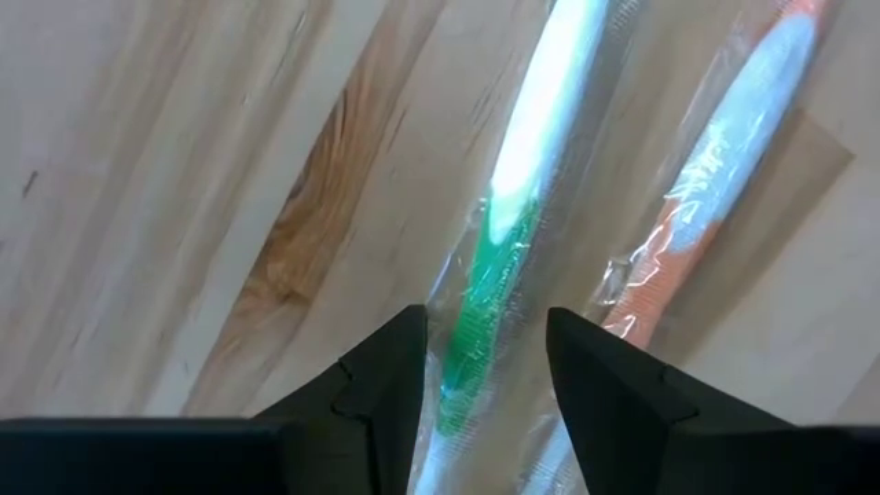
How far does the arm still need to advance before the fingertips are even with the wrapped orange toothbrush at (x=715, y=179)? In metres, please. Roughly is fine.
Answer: Approximately 0.02 m.
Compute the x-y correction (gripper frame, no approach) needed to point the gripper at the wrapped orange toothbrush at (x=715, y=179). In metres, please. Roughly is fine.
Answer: Right by 0.06 m / up by 0.03 m.
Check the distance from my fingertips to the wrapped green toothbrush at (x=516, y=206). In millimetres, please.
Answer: Approximately 31 mm.
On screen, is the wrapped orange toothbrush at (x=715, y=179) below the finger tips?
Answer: No.
